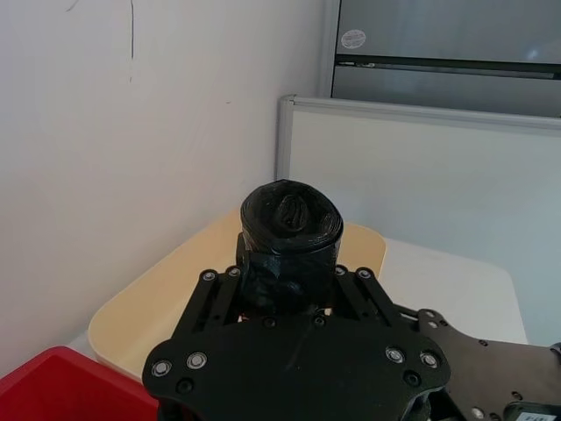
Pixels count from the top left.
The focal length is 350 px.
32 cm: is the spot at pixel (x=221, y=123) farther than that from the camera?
yes
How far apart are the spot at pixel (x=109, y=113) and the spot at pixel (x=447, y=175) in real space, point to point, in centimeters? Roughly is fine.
Around 64 cm, point to point.
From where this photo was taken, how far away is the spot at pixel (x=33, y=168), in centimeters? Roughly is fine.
Close to 33 cm.
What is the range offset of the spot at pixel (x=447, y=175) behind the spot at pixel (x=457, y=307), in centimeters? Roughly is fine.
By about 16 cm.
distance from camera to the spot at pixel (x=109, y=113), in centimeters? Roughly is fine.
The spot at pixel (x=109, y=113) sits about 40 cm away.
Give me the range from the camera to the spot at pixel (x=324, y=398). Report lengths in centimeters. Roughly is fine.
I'd say 11 cm.
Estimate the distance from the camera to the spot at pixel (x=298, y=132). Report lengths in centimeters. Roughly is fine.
About 81 cm.
